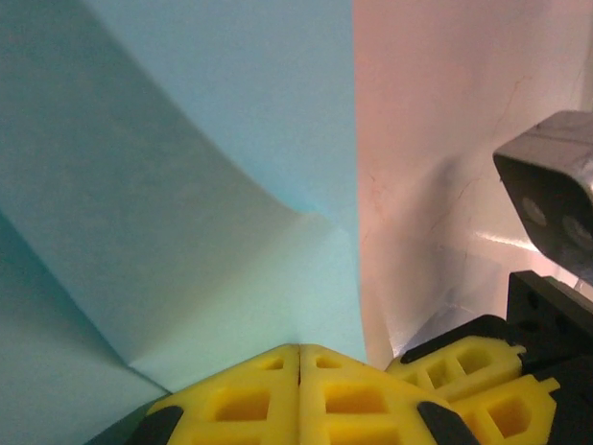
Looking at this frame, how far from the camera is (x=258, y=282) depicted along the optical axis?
0.079 m

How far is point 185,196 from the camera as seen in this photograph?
6.2 centimetres

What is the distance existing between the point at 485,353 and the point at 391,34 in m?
0.102

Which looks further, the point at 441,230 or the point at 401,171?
the point at 441,230

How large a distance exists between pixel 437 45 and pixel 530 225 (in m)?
0.065

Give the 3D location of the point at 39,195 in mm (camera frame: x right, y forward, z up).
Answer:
(-33, 47, 3)

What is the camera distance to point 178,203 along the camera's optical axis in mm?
61

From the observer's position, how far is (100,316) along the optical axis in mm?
56

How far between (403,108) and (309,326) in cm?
6.4

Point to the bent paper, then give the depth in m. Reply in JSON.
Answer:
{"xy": [198, 186], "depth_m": 0.063}

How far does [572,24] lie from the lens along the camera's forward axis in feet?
0.669

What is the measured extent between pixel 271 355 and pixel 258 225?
0.100ft

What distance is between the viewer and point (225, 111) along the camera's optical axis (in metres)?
0.064

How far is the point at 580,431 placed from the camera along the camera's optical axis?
9.1 cm

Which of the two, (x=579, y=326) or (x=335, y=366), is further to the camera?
(x=579, y=326)

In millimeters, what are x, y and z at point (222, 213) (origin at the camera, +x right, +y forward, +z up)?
(-13, 68, 2)

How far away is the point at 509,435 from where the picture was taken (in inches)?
4.15

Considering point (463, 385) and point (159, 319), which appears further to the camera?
point (463, 385)
